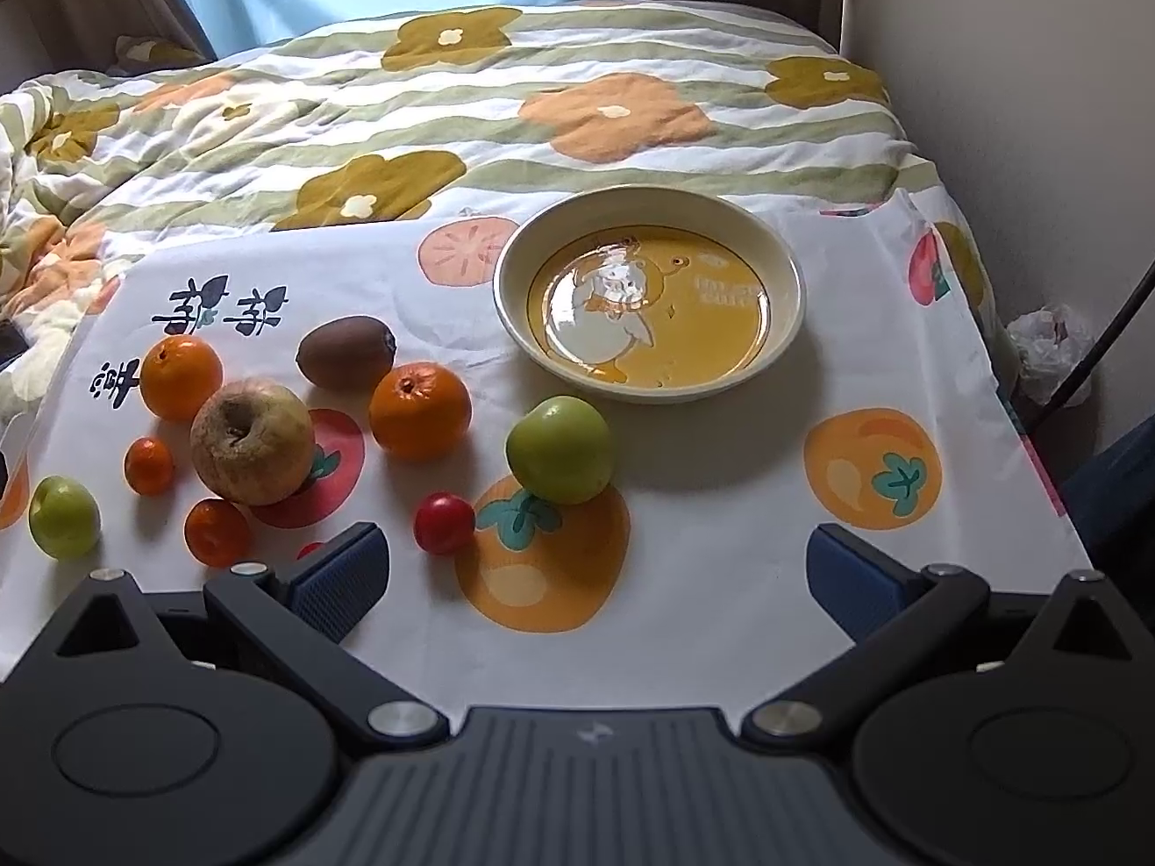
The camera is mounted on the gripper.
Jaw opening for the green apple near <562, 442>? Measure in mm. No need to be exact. 55 millimetres
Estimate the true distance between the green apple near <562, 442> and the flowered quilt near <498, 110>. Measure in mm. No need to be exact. 809 millimetres
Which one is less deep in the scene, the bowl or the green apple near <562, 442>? the green apple
